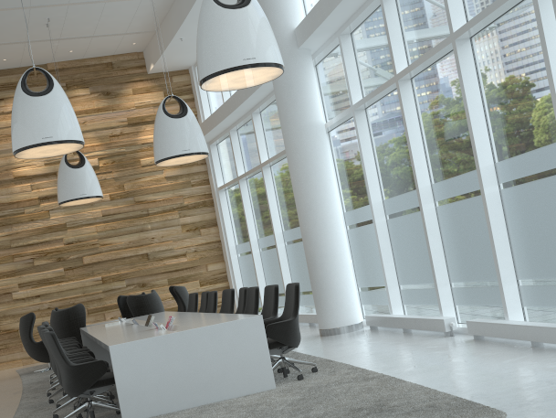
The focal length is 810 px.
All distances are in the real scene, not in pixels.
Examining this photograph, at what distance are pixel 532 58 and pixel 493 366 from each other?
2.80 metres

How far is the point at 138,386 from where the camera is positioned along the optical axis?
292 inches

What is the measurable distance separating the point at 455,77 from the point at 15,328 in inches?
492

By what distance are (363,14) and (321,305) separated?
166 inches

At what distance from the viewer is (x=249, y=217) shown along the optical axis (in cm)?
1757

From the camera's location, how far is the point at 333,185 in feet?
40.2

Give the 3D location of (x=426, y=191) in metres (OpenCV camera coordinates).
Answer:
(1.81, -0.21, 10.01)

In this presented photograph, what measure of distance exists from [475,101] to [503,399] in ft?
12.6

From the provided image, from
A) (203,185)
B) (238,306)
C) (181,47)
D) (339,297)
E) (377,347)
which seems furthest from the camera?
(203,185)

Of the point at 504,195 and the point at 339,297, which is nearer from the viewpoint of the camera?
the point at 504,195

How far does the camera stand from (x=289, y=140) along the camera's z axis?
1225cm

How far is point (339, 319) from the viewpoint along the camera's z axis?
11971 millimetres

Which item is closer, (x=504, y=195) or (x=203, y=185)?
(x=504, y=195)

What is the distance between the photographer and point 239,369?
770 centimetres

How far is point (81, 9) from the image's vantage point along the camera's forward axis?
15726mm

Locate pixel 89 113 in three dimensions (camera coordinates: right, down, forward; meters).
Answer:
(-4.38, -2.20, 18.76)

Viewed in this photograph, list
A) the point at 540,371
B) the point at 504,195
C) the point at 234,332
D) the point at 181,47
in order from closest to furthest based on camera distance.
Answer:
the point at 540,371, the point at 234,332, the point at 504,195, the point at 181,47

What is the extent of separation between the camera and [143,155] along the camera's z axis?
19.0 m

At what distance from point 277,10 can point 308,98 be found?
1.39 meters

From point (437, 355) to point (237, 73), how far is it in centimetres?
343

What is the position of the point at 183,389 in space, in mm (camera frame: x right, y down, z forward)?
(-887, 1697, 7530)

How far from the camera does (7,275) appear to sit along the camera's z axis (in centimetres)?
1795

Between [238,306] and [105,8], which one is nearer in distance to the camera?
[238,306]
